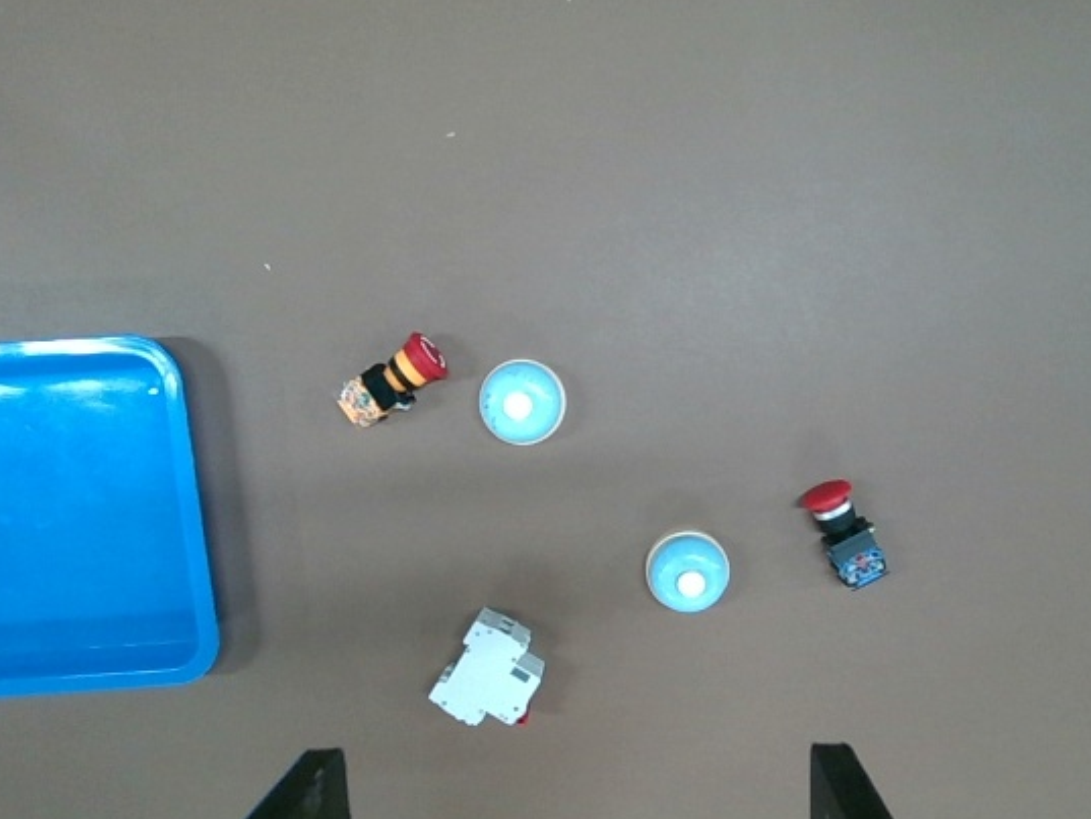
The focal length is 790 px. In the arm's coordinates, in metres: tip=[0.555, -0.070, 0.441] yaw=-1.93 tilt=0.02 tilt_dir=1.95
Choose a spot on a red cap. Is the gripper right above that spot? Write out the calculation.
Red cap: at (419, 350)
Going straight down, the gripper lands at: (618, 478)
Error right in the image ≈ -0.139 m
Error up in the image ≈ 0.098 m
Image right, in the arm's axes = (cos(yaw), sin(yaw)) = (cos(-1.93), sin(-1.93)) = (-0.352, -0.936)
Image up, in the arm's axes = (-sin(yaw), cos(yaw)) = (0.936, -0.352)
Move = error right × image right + error up × image up = -0.139 × (-0.352, -0.936) + 0.098 × (0.936, -0.352) = (0.141, 0.096) m
New position = tip + move = (0.555, -0.070) + (0.141, 0.096) = (0.696, 0.026) m
Distance to move = √(0.141² + 0.096²) = 0.171 m
Lined up (within 0.02 m)? 0.171 ≥ 0.02, so no
